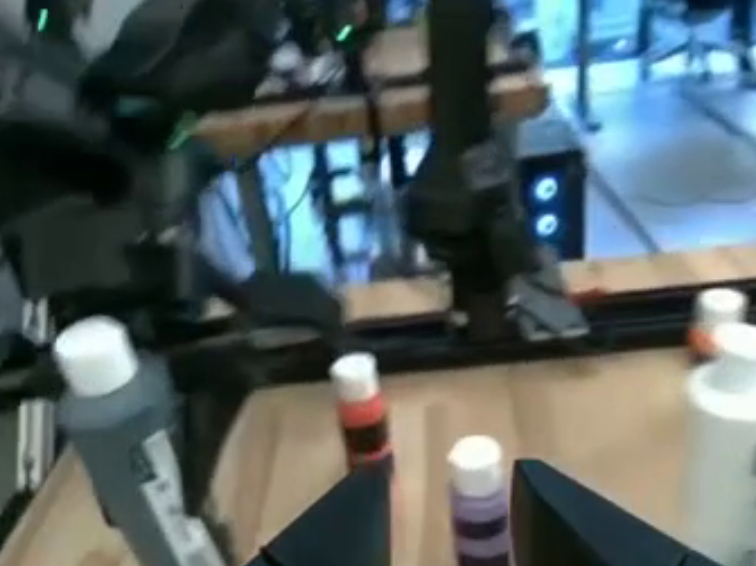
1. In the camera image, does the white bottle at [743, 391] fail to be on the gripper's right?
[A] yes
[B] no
[B] no
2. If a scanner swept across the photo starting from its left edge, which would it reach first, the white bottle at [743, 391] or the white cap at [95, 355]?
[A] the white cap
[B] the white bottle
[A] the white cap
